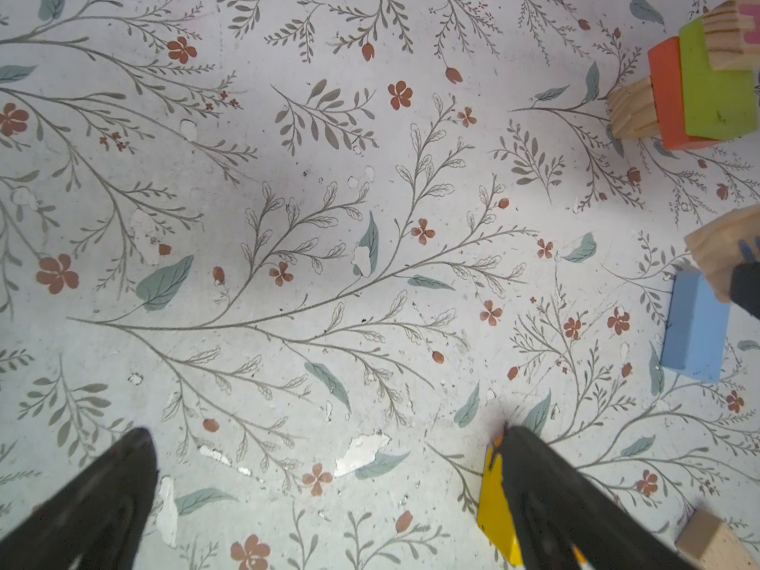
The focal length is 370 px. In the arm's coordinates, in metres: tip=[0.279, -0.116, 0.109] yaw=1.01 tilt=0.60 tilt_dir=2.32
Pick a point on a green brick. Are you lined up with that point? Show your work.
Green brick: at (716, 97)
Where the gripper would land if lowered vertically: (295, 363)
Offset right in the picture ≈ 0.217 m
Offset up in the picture ≈ 0.132 m
Picture right, in the arm's axes = (cos(yaw), sin(yaw)) = (cos(1.01), sin(1.01)) = (0.532, 0.847)
Picture up, in the arm's axes = (-sin(yaw), cos(yaw)) = (-0.847, 0.532)
Move = offset right · picture right + offset up · picture up = 0.217 · (0.532, 0.847) + 0.132 · (-0.847, 0.532) = (0.004, 0.254) m
New position = tip + move = (0.279, -0.116) + (0.004, 0.254) = (0.283, 0.138) m
Distance to move = √(0.004² + 0.254²) = 0.254 m
Lined up (within 0.02 m)? 0.254 ≥ 0.02, so no
